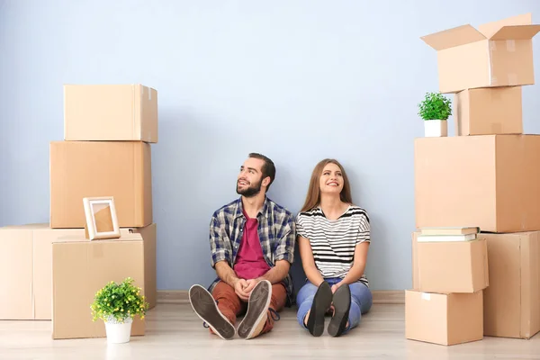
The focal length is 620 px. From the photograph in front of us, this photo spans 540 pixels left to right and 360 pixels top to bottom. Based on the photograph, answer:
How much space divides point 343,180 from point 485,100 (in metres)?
0.94

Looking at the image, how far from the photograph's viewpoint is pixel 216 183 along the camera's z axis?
359 cm

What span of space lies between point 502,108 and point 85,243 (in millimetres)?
1912

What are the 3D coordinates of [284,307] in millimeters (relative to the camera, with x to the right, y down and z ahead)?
(81, 698, 3414)

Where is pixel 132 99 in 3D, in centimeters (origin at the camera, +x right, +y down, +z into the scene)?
(-68, -40, 308)

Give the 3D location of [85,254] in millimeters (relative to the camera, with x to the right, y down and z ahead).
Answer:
(-786, 317, 2662)

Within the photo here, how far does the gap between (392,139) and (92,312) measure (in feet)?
6.13

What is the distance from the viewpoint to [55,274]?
2635 mm

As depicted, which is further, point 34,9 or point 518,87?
point 34,9

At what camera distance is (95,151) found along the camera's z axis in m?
3.08

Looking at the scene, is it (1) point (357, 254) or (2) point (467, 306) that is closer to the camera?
(2) point (467, 306)

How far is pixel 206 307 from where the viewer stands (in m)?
2.70

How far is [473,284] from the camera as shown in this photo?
250cm

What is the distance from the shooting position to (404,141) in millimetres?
3520

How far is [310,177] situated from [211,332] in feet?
3.81

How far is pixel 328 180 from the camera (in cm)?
337

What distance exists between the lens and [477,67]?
2736 millimetres

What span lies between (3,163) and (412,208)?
92.7 inches

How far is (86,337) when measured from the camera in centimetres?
267

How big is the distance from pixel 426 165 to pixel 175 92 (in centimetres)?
152
